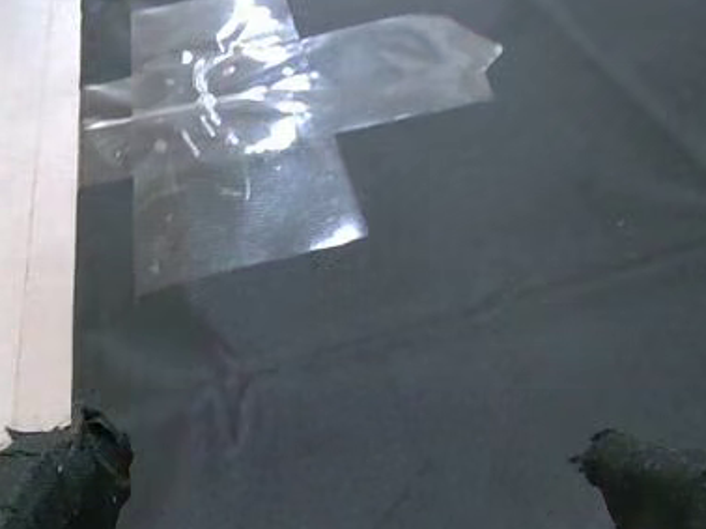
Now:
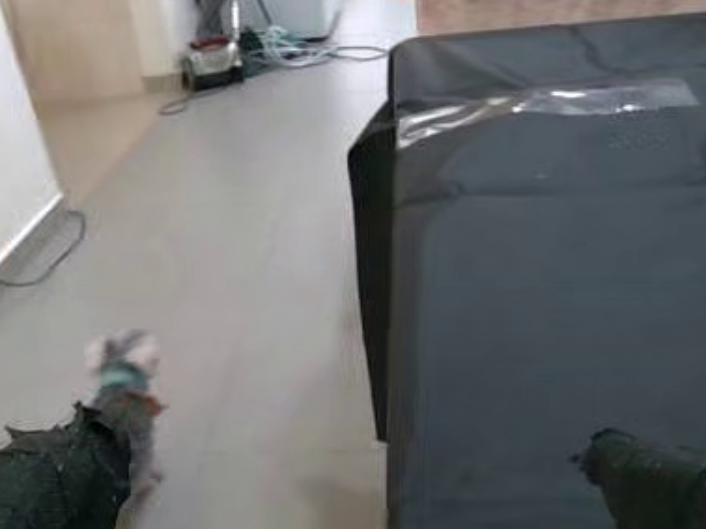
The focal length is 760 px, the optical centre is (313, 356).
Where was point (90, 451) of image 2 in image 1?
on the gripper
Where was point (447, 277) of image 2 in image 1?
out of view
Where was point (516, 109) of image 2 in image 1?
out of view
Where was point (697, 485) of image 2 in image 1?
on the gripper
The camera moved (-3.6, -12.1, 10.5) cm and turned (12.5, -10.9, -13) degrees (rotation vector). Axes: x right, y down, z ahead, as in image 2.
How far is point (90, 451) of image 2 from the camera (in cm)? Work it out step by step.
In image 1: it moves with the camera, so can't triangulate
Estimated depth ≈ 8.8 cm
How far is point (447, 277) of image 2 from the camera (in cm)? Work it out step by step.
In image 1: out of view, so can't triangulate
Estimated depth ≈ 31.0 cm
